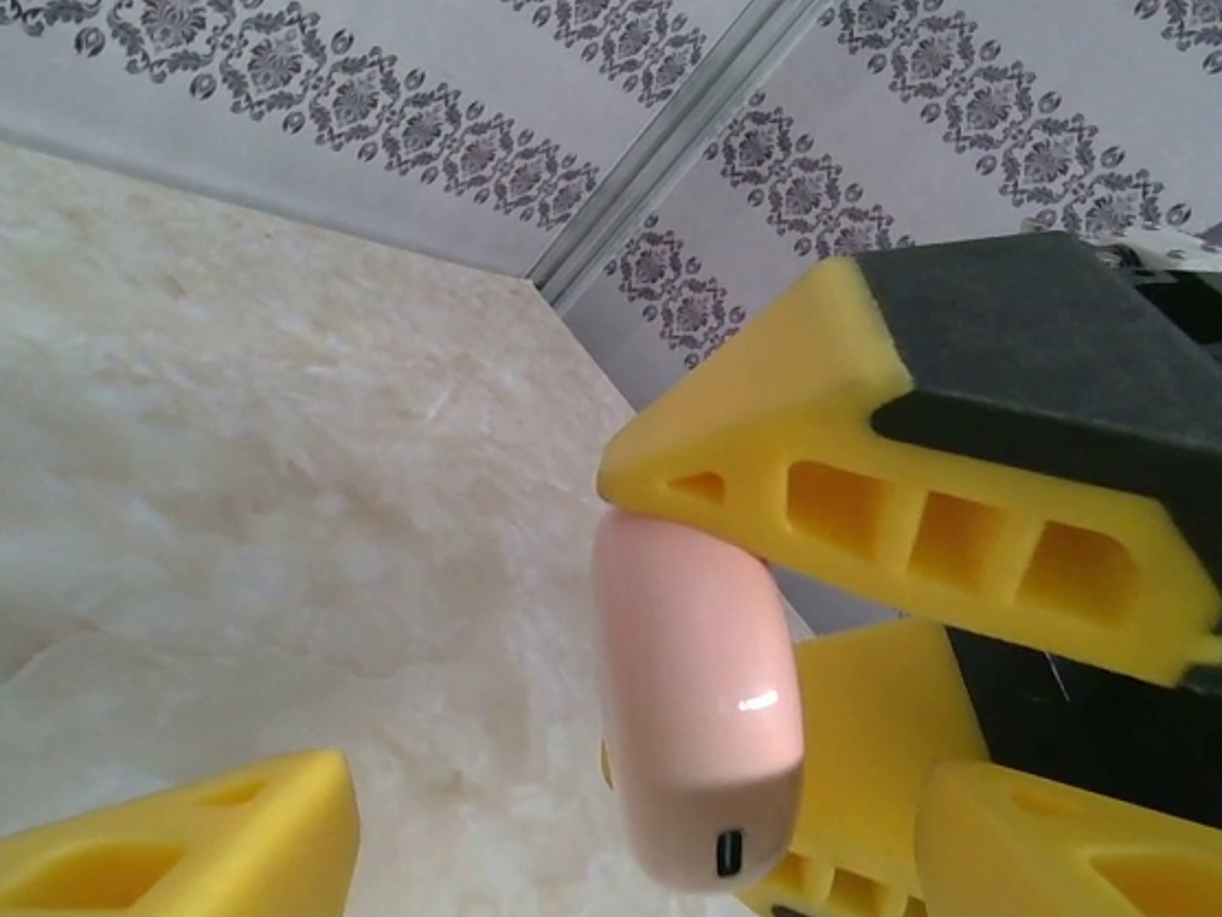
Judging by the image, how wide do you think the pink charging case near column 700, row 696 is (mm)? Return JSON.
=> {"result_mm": 21}
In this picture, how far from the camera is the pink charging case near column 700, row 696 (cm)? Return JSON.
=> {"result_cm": 9}
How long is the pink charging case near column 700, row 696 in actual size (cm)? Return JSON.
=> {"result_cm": 4}
